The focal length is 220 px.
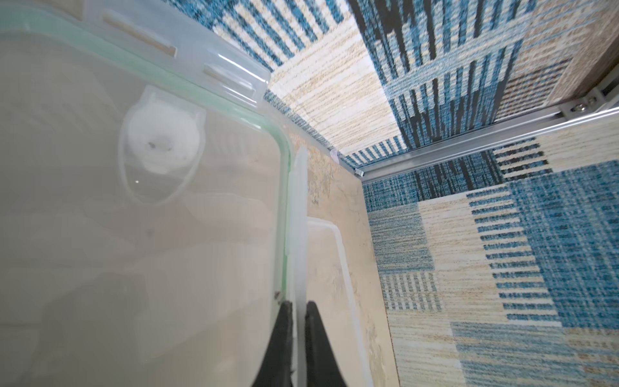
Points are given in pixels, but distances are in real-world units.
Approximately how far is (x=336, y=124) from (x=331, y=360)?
0.32 m

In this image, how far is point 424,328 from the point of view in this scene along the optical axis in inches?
16.52

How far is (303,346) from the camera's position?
0.08 metres

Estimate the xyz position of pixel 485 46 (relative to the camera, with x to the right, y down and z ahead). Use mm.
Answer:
(207, -147, 240)

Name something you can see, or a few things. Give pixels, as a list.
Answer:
- translucent green-rimmed lid (133, 235)

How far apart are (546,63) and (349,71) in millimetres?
251

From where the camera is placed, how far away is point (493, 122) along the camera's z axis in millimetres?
389

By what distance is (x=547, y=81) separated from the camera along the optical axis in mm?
301

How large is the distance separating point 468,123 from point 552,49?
138 mm

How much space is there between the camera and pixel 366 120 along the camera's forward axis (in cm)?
34.8

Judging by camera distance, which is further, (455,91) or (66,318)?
(455,91)

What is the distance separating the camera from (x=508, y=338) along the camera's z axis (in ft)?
1.16

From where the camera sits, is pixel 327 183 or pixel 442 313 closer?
pixel 327 183

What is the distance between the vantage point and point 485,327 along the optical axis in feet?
1.22

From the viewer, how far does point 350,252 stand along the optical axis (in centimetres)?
33.4

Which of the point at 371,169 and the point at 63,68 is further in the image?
the point at 371,169

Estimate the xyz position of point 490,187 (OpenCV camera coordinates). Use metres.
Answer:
(0.354, -0.001, 0.399)
